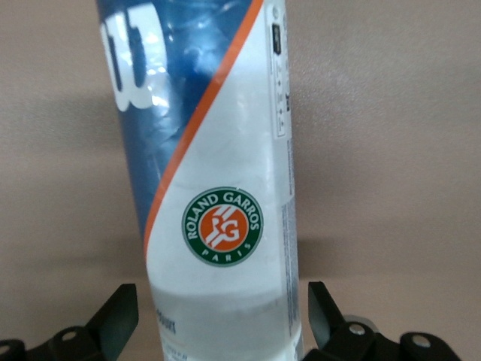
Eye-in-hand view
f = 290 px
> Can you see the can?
yes
